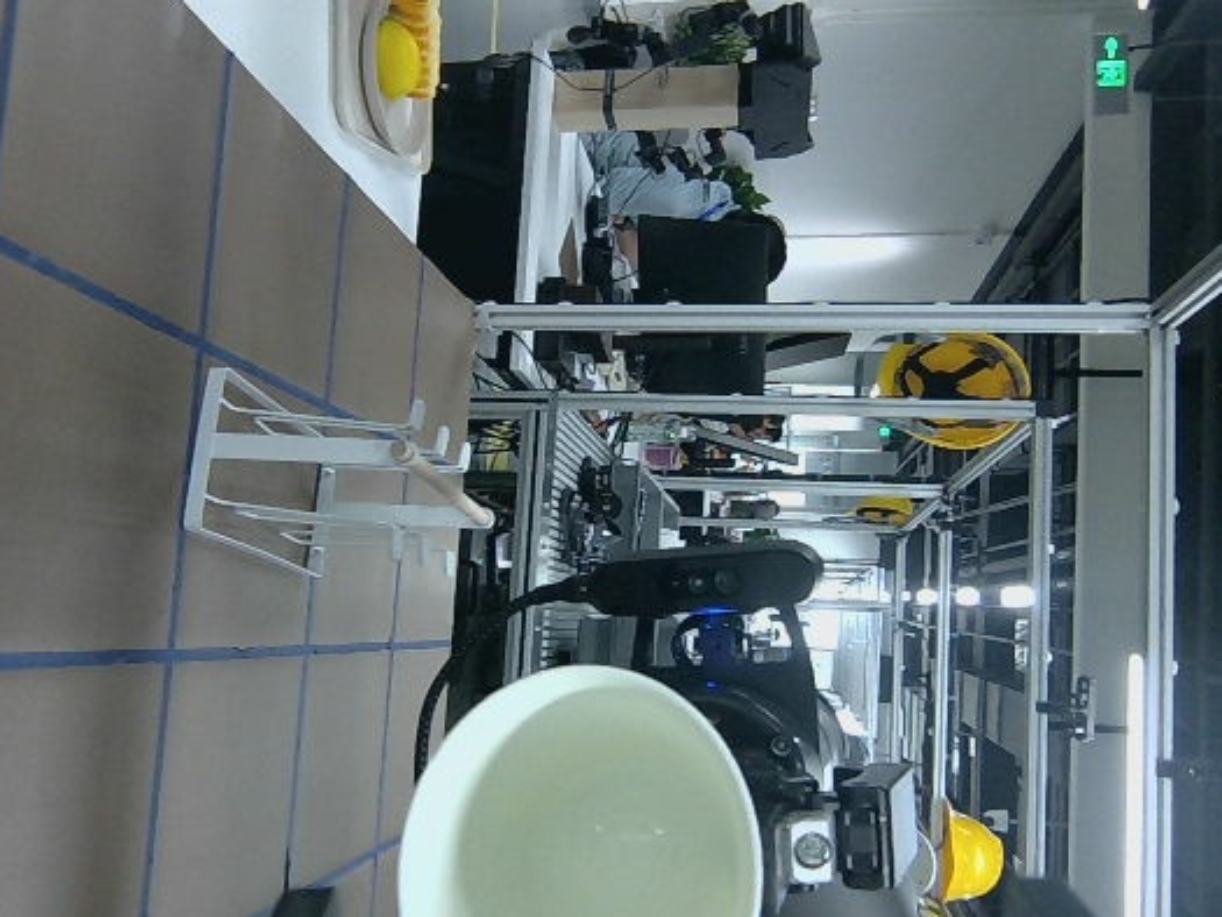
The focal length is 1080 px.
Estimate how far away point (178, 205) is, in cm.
78.8
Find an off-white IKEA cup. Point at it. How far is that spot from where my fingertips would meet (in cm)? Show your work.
Where the fingertips would meet: at (667, 903), depth ≈ 16.0 cm
Off-white IKEA cup: at (580, 885), depth ≈ 27.0 cm
Forward = object depth − fingertip depth = 27.0 − 16.0 = 11.0 cm
Right of the fingertips ≈ -1.3 cm
Down from the fingertips ≈ 3.5 cm
Distance = √(forward² + right² + down²) = √(11.0² + (-1.3)² + 3.5²) = 11.6 cm
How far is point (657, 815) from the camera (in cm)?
26.6
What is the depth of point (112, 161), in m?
0.71
